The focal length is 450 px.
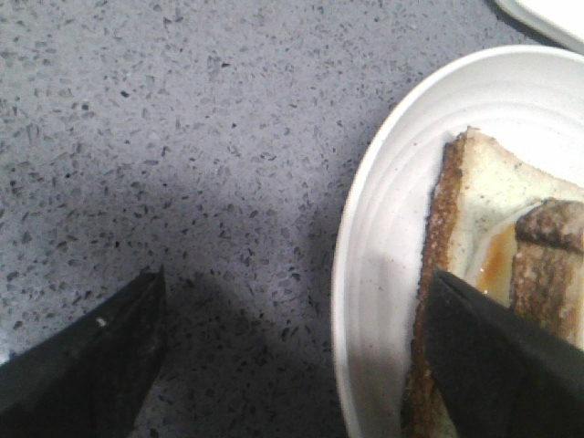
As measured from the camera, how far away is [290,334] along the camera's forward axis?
138mm

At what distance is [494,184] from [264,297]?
0.087 meters

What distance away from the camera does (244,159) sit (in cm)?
14.6

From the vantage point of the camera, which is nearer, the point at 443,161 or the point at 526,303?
the point at 526,303

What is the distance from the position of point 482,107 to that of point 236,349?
12.7cm

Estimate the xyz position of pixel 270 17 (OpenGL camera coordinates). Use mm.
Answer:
(-8, 65, -162)

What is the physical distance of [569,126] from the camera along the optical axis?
0.631 ft

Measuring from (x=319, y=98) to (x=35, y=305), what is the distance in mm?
109

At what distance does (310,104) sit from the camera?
6.28 inches

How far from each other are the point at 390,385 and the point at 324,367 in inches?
0.85

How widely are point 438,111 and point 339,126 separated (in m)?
0.036

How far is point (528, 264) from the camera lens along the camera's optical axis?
0.382 ft

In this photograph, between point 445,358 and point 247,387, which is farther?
point 247,387

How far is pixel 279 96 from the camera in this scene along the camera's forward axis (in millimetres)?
156

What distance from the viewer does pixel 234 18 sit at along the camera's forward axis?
0.156 m

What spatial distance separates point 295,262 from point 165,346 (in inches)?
2.00

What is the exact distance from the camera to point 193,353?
0.127 meters

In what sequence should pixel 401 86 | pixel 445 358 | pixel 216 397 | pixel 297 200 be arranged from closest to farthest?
pixel 445 358 < pixel 216 397 < pixel 297 200 < pixel 401 86

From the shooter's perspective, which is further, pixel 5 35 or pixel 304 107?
pixel 304 107

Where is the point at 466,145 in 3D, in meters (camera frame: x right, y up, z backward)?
(0.060, 0.018, -0.156)

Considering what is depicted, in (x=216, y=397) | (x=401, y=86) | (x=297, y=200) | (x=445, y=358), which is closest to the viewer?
(x=445, y=358)

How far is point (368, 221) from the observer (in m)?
0.148

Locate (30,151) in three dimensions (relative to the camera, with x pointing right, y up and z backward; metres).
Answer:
(-0.072, 0.013, -0.124)
